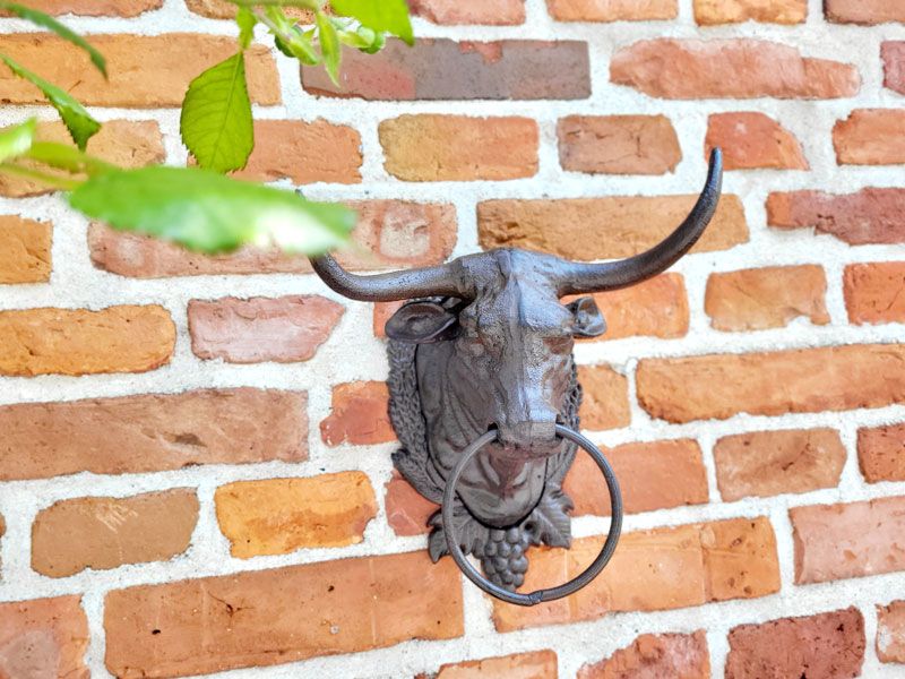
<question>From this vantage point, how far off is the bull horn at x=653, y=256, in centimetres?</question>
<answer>approximately 75.5 cm</answer>
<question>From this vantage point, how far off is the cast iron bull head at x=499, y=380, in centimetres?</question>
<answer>approximately 73.6 cm</answer>
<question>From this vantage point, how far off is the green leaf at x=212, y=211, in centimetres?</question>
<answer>approximately 39.7 cm</answer>
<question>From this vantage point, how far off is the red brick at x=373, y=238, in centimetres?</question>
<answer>approximately 85.2 cm</answer>
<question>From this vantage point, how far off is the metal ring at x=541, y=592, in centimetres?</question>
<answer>approximately 74.7 cm</answer>
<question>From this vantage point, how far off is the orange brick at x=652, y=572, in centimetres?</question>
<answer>approximately 87.8 cm</answer>
